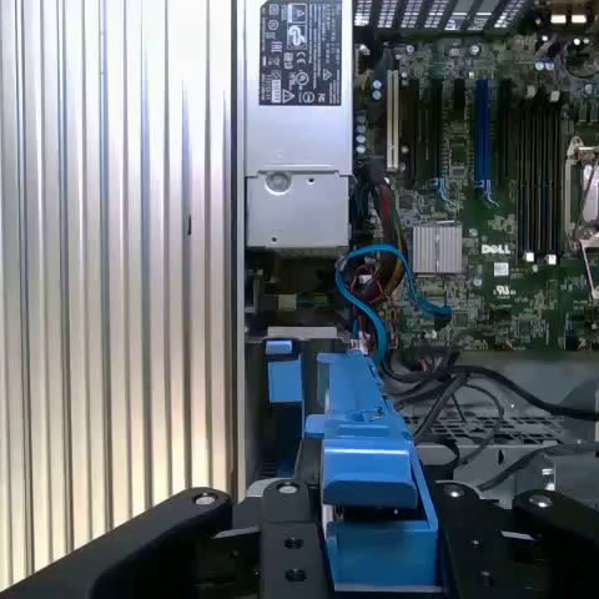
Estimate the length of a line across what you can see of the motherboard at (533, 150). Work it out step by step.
Real size ≈ 28.4 cm
Edges: (531, 350), (535, 36)
Apparent size = √((535 − 531)² + (350 − 36)²) = 314 px
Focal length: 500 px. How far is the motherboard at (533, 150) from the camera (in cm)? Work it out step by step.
Distance from the camera = focal length × real size ÷ apparent size = 500 × 28.4 ÷ 314 = 45.2 cm
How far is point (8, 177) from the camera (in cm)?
46.8
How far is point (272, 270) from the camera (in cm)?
35.1
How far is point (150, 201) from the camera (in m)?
0.47
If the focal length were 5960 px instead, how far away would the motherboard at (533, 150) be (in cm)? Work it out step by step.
Distance from the camera = focal length × real size ÷ apparent size = 5960 × 28.4 ÷ 314 = 539.1 cm
